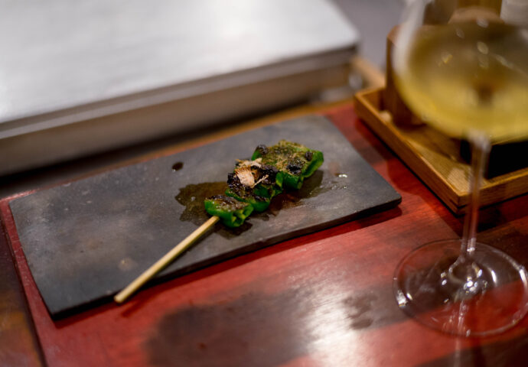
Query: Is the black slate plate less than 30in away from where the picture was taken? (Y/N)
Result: Y.
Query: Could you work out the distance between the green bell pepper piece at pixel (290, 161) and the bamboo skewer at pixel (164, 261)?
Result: 4.1in.
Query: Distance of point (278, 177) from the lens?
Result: 19.3in.
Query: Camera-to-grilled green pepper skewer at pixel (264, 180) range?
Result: 19.3in.
